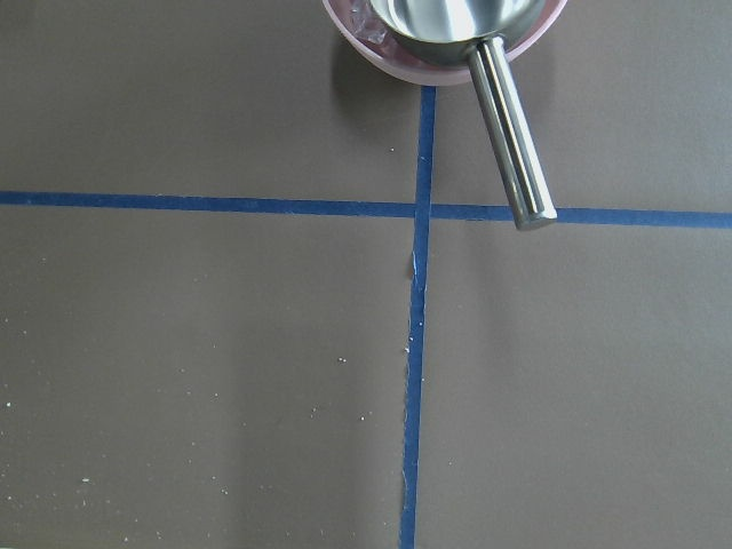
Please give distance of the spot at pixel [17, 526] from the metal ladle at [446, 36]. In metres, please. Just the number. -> 0.443
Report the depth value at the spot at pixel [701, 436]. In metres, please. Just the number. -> 0.342
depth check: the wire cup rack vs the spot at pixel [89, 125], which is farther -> Not in the image
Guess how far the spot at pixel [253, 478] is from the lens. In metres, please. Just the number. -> 0.370
